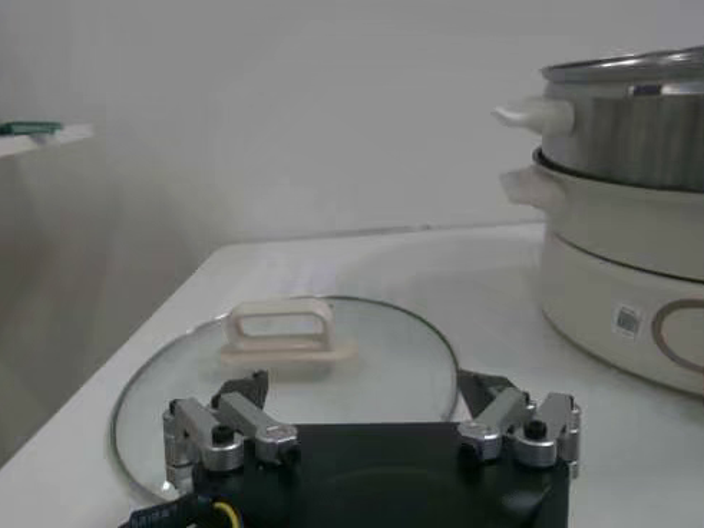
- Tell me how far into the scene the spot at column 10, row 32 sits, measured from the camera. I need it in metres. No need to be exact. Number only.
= 0.67
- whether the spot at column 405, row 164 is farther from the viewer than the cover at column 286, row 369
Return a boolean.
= True
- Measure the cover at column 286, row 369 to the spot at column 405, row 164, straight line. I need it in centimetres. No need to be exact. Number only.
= 39
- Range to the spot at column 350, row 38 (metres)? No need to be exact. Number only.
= 0.63
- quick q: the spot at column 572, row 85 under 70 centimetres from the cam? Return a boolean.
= True
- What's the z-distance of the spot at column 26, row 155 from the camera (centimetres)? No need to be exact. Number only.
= 73
